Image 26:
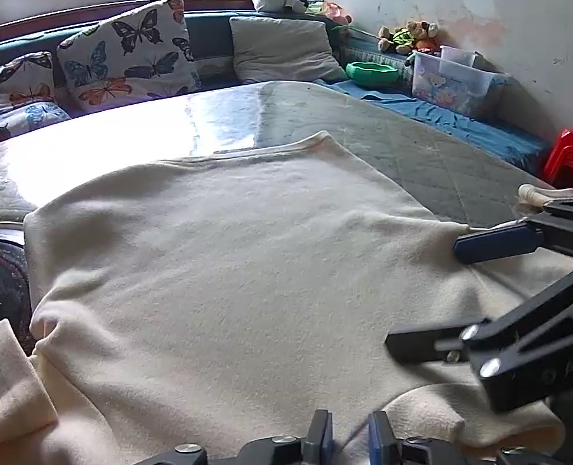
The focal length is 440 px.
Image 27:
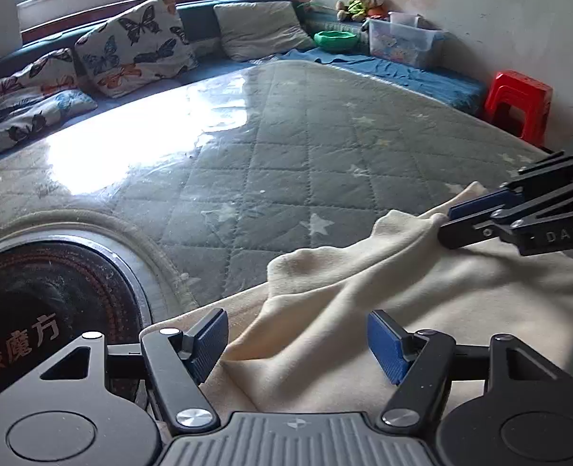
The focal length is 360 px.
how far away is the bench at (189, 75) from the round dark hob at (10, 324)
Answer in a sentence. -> The actual distance between the round dark hob at (10, 324) and the bench at (189, 75) is close to 70.0 inches.
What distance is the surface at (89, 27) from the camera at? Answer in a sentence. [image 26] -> The estimated depth of the surface at (89, 27) from the camera is 65.0 inches.
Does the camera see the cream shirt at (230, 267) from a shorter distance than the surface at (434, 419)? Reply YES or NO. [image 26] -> NO
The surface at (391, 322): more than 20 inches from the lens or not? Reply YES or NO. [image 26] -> NO
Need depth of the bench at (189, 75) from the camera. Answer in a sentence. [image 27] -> The bench at (189, 75) appears at a camera distance of 66.4 inches.
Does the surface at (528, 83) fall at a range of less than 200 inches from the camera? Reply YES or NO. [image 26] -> YES
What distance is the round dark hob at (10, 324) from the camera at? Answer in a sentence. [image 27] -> The round dark hob at (10, 324) sits 7.2 inches from the camera.
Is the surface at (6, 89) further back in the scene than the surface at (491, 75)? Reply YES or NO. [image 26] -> NO
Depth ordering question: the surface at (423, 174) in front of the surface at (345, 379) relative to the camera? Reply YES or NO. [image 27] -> NO
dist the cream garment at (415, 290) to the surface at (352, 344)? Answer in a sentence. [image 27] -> A straight line from the cream garment at (415, 290) to the surface at (352, 344) would be 2.2 inches long.
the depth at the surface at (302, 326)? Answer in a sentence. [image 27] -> Looking through the camera, the surface at (302, 326) is about 7.0 inches away.
